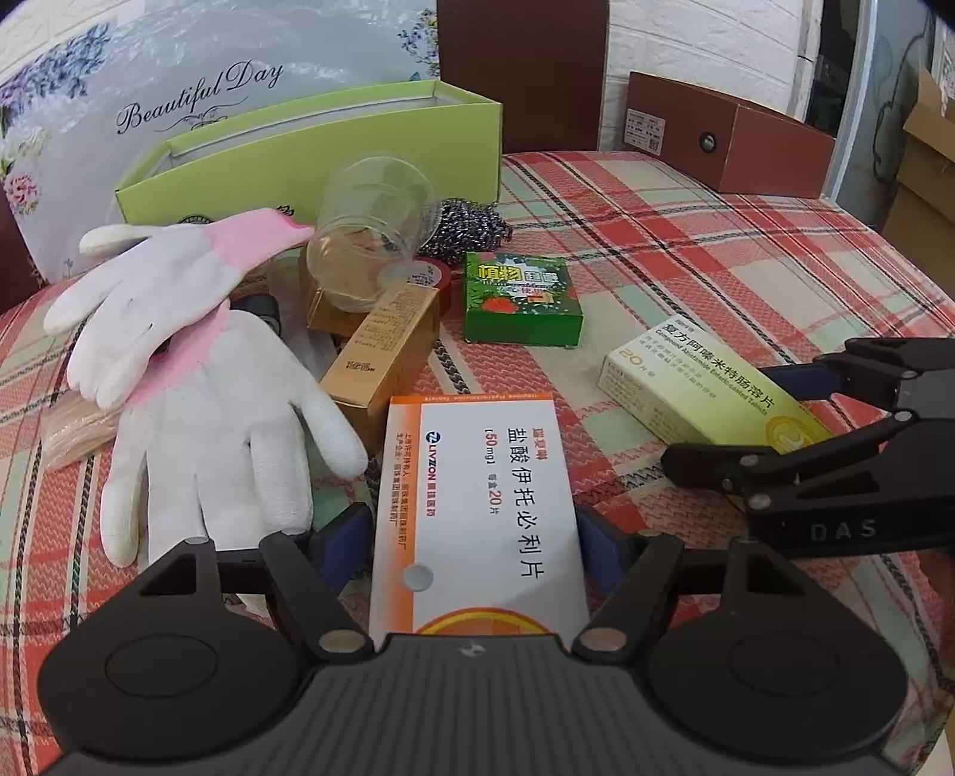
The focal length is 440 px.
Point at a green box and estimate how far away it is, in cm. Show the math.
Pixel: (523, 302)
Edge pixels: (463, 296), (580, 303)
Span in pixels = √((580 − 463)² + (303 − 296)²) = 117 px
True span ≈ 6.1 cm
Depth = focal length × true span / span in pixels = 440 × 6.1 / 117 = 22.9 cm
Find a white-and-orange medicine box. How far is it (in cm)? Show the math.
Pixel: (478, 508)
Edge pixels: (376, 517), (574, 520)
Span in pixels = √((574 − 376)² + (520 − 517)²) = 198 px
True span ≈ 6.2 cm
Depth = focal length × true span / span in pixels = 440 × 6.2 / 198 = 13.8 cm
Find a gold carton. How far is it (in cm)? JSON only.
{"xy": [382, 359], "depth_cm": 17.7}
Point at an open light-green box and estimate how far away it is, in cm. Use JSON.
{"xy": [317, 150], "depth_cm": 24.5}
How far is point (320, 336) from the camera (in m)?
0.225
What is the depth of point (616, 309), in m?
0.255
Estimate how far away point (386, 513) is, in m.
0.135
